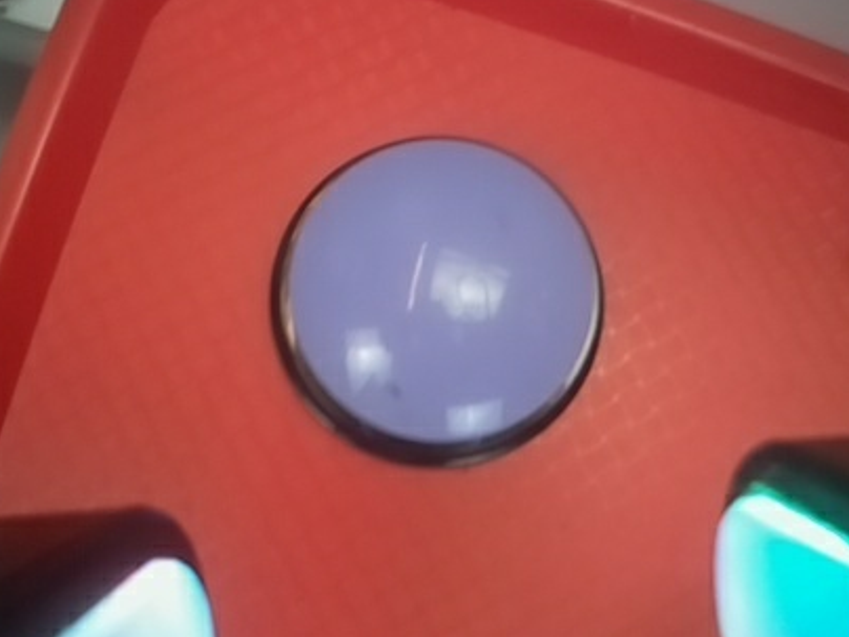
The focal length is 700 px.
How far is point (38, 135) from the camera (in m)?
0.168
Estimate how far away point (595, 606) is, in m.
0.183
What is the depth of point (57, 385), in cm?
17.7
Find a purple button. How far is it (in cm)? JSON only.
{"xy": [438, 280], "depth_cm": 15.5}
